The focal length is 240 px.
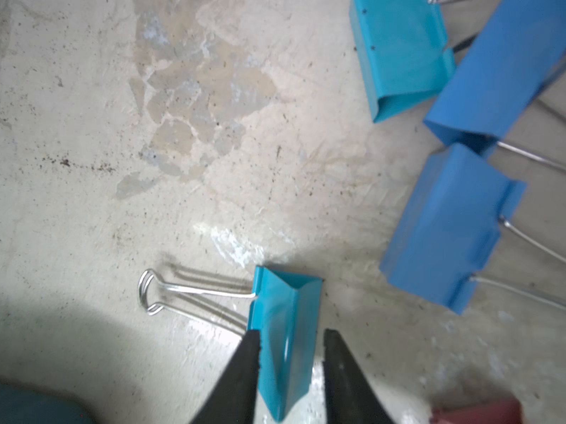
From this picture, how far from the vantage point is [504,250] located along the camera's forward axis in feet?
0.30

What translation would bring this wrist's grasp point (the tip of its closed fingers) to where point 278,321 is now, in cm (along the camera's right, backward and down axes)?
(-0.6, -0.1, -0.9)

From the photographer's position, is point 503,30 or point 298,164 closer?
point 503,30

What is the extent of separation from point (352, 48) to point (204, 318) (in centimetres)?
14.9

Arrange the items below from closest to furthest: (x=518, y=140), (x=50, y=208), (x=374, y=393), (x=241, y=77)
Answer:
(x=374, y=393), (x=518, y=140), (x=241, y=77), (x=50, y=208)

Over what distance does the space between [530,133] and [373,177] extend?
0.202ft

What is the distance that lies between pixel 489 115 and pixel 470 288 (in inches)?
2.23

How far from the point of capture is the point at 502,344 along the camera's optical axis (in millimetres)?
92

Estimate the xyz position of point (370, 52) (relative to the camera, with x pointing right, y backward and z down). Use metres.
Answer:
(0.033, -0.087, -0.055)

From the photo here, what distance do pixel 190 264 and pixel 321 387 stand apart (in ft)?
0.29

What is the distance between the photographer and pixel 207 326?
13.2 centimetres

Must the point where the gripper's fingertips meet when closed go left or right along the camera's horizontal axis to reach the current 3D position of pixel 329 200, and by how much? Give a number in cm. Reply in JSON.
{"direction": "right", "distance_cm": 1.8}

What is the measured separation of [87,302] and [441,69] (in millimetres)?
224

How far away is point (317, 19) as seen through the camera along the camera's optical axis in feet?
0.39

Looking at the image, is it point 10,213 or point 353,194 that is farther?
point 10,213

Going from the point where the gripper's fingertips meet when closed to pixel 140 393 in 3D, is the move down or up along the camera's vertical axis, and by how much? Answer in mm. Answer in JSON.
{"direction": "down", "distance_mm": 50}

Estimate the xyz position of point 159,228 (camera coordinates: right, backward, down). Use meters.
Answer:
(-0.072, -0.143, 0.009)

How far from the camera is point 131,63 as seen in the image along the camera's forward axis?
15.2 cm

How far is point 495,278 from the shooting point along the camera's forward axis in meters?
0.09

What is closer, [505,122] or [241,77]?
[505,122]

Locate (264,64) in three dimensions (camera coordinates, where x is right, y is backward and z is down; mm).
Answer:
(-10, -125, -73)

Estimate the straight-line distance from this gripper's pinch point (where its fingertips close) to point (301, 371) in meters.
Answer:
0.01

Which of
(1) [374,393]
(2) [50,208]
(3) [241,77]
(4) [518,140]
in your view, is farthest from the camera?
(2) [50,208]

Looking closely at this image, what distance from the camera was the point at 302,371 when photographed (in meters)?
0.10

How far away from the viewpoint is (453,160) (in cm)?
7.9

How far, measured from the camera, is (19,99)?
183mm

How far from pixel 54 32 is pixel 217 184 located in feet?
0.55
